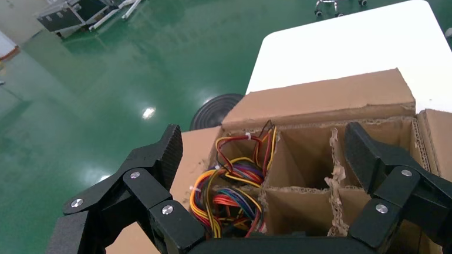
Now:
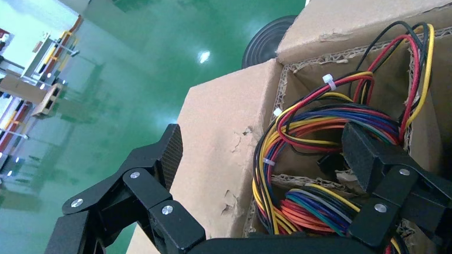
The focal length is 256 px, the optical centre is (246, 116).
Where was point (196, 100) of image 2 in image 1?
hidden
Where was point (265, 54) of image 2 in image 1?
[211, 119]
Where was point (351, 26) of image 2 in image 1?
[258, 116]
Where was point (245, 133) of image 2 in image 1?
[199, 163]
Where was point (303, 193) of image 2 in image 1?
[226, 191]
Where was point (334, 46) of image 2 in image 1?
[250, 124]
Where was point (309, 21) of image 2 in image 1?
[240, 110]
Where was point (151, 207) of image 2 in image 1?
on the gripper
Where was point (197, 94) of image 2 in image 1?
hidden
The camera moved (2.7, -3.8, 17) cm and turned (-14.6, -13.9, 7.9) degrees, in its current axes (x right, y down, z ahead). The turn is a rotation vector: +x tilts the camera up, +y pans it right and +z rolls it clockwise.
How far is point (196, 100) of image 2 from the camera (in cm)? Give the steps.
In image 1: hidden, so can't triangulate
Depth by eye ≈ 27.1 cm
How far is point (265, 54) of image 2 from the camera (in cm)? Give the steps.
In image 1: (211, 119)
Lens distortion: small
Without the rotation = (211, 119) rotated by (14.6, 13.9, -7.9) degrees = (270, 53)
Shift in x = 270 - 265 = 5 px, too small to triangulate
Depth by eye ≈ 94.7 cm
